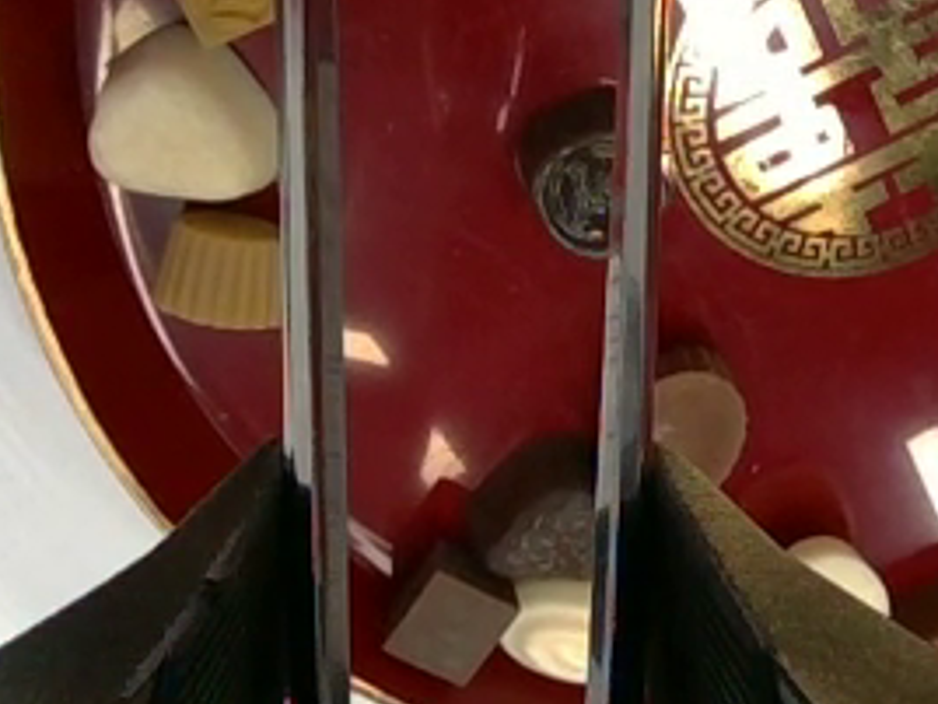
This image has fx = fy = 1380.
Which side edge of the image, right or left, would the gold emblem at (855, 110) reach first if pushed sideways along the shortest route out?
right
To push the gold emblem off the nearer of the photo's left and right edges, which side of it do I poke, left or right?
left
